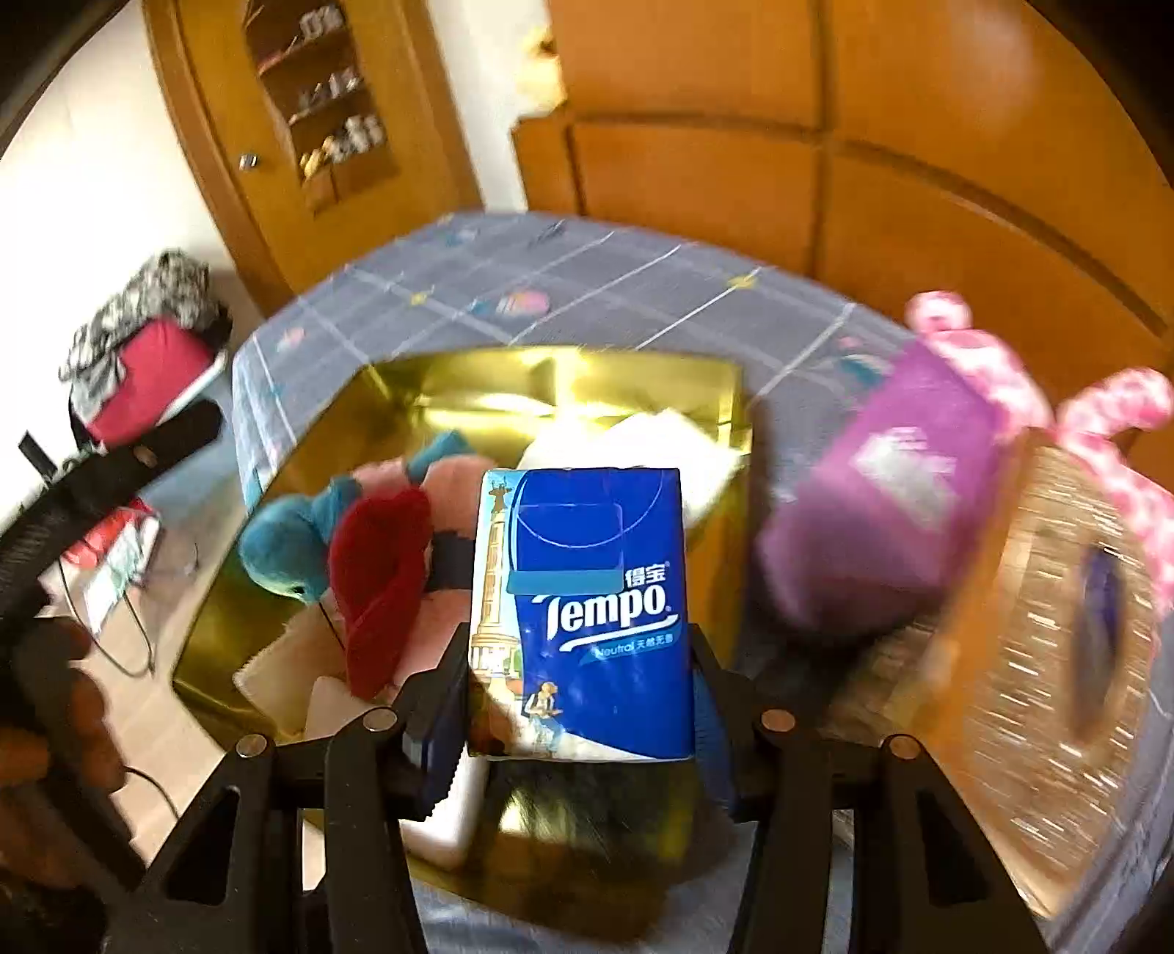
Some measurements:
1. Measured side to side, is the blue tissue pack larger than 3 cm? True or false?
True.
